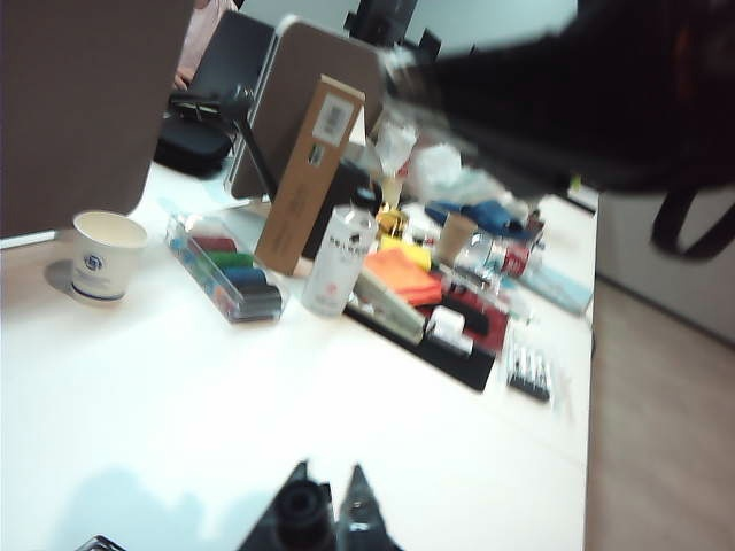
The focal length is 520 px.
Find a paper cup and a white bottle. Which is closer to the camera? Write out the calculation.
Paper cup: at (107, 253), depth ≈ 53.7 cm
White bottle: at (338, 262), depth ≈ 70.4 cm
Comparison: 53.7 < 70.4
Closer: paper cup
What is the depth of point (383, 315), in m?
0.794
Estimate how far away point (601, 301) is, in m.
4.068
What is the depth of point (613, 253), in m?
4.193
